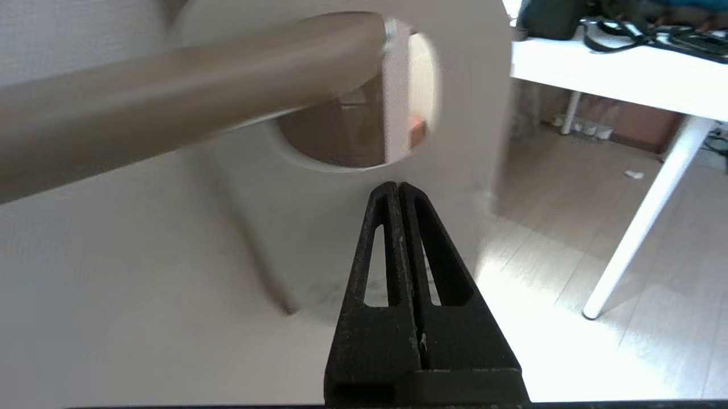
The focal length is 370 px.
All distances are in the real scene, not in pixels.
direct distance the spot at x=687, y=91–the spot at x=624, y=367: 28.9 in.
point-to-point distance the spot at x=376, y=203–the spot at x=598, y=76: 32.5 in.
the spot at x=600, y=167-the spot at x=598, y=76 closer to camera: The spot at x=598, y=76.
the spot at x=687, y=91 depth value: 26.8 in.
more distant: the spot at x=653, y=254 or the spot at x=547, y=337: The spot at x=653, y=254.
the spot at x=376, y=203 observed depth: 4.9 in.
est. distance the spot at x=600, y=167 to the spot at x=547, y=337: 37.7 in.
